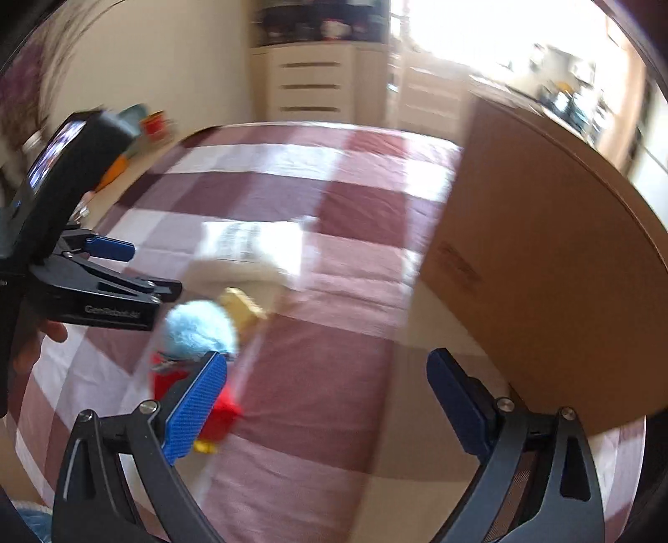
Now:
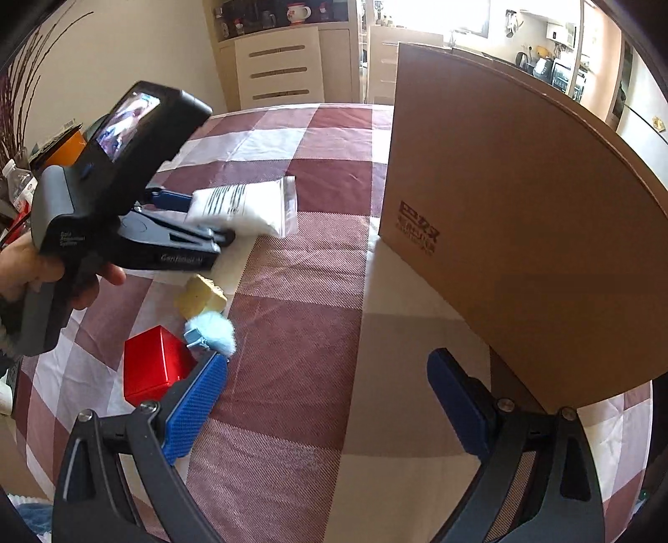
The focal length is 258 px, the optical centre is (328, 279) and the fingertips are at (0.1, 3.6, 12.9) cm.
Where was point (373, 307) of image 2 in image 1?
[410, 340]
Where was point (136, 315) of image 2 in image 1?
[161, 320]
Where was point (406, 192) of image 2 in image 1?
[453, 234]
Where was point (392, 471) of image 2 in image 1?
[414, 493]
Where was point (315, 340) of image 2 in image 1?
[353, 367]
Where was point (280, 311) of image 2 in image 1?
[318, 336]
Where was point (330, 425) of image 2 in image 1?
[362, 450]
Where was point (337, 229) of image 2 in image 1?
[374, 259]
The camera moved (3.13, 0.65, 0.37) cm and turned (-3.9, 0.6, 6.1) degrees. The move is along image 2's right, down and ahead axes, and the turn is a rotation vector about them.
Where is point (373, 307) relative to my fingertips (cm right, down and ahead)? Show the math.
In image 1: (410, 340)
Lens distortion: too large to triangulate
Depth: about 19.2 cm
Right of the camera: about 3.5 cm
Down from the camera: about 2.1 cm
Offset = (right, down, depth) - fingertips = (3.5, 2.1, 19.2) - (0.1, 3.6, 12.9) = (3.4, -1.5, 6.3) cm
Is that point where the fingertips would close? no
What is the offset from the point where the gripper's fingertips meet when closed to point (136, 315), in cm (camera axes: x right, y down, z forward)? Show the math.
In image 1: (161, 320)
Lens distortion: too large to triangulate
Depth: about 19.9 cm
Right of the camera: about -18.8 cm
Down from the camera: about 3.6 cm
Offset = (right, down, depth) - fingertips = (-18.8, 3.6, 19.9) - (0.1, 3.6, 12.9) = (-18.9, 0.0, 7.0) cm
Is that point where the fingertips would close? no
